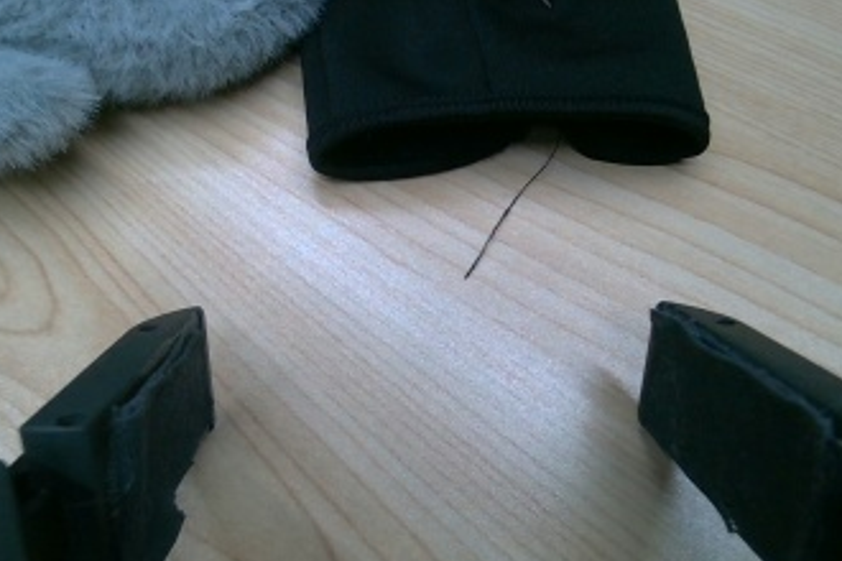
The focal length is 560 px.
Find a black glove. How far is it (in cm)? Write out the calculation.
Pixel: (498, 77)
Endpoints: (304, 85), (697, 85)
Apparent size = 697 − 304 = 393 px
Real size ≈ 8.9 cm
Distance = focal length × real size / apparent size = 560 × 8.9 / 393 = 12.7 cm
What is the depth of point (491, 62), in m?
0.123
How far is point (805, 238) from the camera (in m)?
0.122
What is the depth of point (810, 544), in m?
0.061
